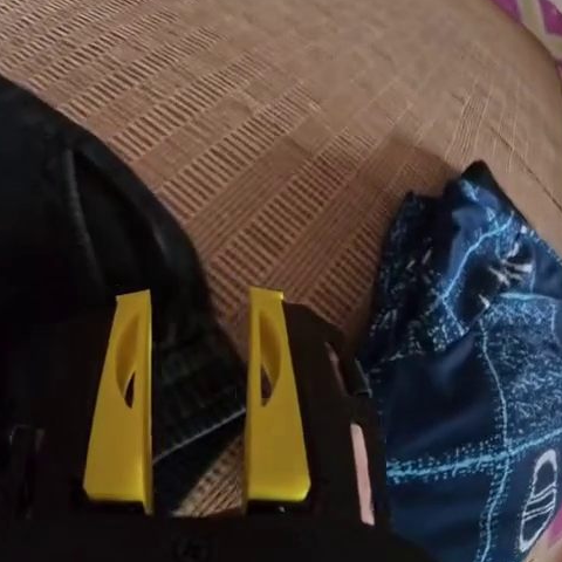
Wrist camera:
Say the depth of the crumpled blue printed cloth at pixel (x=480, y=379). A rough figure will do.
22 centimeters
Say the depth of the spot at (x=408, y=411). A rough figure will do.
21 centimeters
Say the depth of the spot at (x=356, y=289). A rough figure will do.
29 centimeters
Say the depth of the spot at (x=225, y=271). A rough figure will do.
25 centimeters
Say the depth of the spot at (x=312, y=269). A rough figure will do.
28 centimeters
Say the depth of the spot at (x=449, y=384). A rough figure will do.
22 centimeters
